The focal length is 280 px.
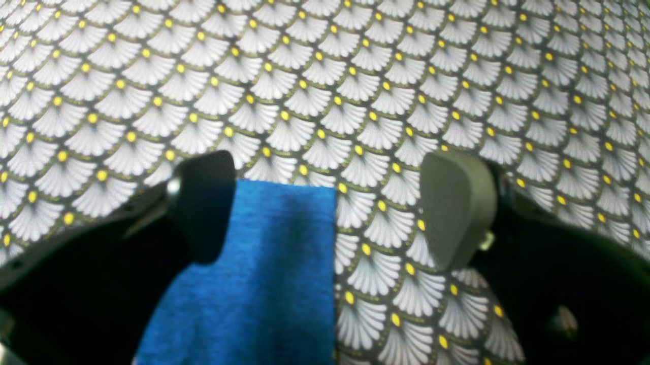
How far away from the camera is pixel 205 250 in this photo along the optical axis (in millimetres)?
82

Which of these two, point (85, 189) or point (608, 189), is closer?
point (85, 189)

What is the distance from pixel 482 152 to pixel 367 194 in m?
0.09

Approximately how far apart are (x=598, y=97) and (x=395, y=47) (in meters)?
0.17

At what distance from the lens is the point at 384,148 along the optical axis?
189mm

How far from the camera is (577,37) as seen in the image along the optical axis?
0.771 feet

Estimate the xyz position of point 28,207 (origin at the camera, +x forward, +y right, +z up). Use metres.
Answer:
(0.155, -0.173, -0.012)

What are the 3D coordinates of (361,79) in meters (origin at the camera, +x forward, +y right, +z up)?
(0.205, 0.024, 0.079)

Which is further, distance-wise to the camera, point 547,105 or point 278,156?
point 547,105

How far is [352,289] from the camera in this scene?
0.517 ft

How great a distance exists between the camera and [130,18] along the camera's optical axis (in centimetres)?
20.2

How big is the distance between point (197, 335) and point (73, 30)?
22.9 cm

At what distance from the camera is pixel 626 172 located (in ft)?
0.64

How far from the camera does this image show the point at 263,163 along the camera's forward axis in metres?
0.18

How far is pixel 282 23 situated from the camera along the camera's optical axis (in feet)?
0.70

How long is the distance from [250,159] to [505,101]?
0.19m
